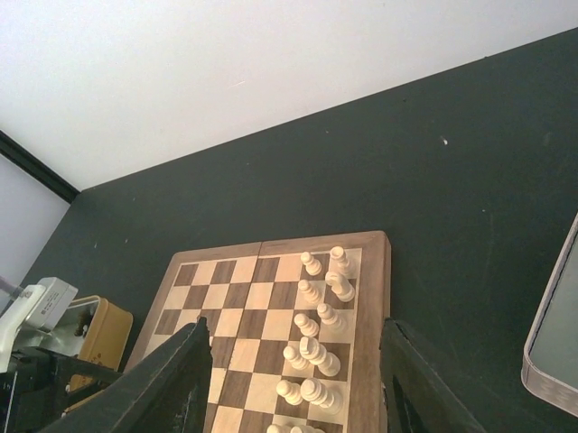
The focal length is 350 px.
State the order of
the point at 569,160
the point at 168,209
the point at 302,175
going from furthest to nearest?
the point at 168,209, the point at 302,175, the point at 569,160

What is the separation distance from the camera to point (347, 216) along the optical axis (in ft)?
1.362

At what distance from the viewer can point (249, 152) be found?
0.603 metres

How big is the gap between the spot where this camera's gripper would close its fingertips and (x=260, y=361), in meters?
0.249

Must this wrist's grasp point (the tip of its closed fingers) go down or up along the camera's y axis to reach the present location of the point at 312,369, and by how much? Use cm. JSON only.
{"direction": "down", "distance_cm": 9.5}

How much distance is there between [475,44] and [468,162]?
0.742 feet

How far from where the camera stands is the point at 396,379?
8.2 centimetres

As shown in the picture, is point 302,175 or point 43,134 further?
point 43,134

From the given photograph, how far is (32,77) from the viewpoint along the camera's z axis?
2.086 ft

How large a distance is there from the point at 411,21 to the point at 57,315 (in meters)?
0.543

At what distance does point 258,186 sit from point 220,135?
209mm

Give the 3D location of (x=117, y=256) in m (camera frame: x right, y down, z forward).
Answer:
(-0.280, 0.066, 0.589)

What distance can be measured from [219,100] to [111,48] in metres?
0.188

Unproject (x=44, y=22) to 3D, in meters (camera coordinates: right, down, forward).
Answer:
(-0.380, -0.309, 0.552)

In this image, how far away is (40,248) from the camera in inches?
31.71

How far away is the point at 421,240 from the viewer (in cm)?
35.3

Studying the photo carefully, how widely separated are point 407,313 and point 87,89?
2.157 ft

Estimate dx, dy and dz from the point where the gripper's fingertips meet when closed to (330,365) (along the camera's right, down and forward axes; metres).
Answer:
(0.033, 0.084, 0.184)

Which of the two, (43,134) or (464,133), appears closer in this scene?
(464,133)

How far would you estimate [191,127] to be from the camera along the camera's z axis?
2.226 ft

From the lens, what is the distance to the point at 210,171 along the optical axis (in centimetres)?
62.1

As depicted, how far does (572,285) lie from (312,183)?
29.7 centimetres

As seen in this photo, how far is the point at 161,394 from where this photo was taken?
0.062 m

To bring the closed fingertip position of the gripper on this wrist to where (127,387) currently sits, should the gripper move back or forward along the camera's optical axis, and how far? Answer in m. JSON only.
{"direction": "back", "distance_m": 0.036}

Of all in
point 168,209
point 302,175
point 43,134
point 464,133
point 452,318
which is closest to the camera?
point 452,318

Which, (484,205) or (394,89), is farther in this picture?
(394,89)

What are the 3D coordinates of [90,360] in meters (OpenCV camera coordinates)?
(-0.224, 0.165, 0.403)
